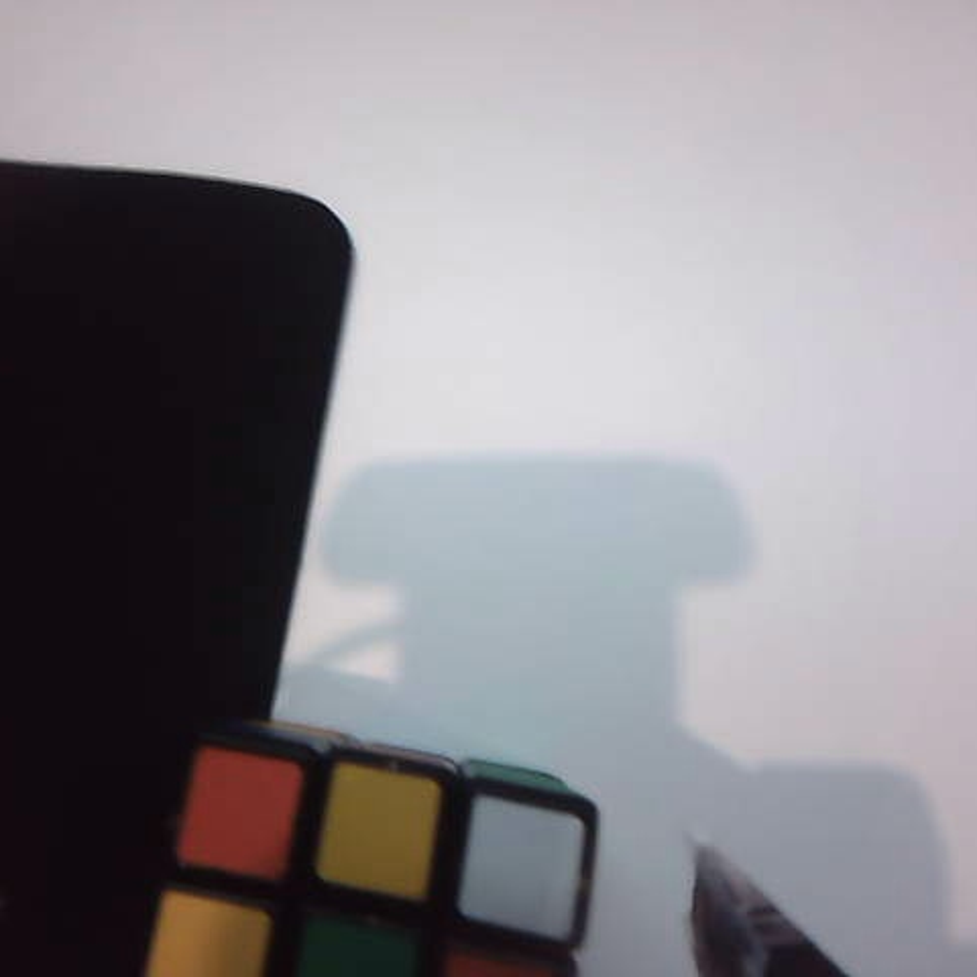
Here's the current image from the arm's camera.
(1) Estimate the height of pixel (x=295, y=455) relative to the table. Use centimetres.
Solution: Approx. 0.0 centimeters
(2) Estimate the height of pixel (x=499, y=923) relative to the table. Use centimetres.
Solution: Approx. 5.8 centimeters
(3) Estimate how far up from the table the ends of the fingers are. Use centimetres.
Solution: Approx. 9.2 centimeters
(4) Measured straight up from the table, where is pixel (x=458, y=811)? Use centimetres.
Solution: Approx. 5.8 centimeters
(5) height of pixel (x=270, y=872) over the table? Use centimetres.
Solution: Approx. 5.8 centimeters
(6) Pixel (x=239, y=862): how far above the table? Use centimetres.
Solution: Approx. 5.8 centimeters
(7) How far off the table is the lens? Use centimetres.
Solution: Approx. 19.3 centimeters
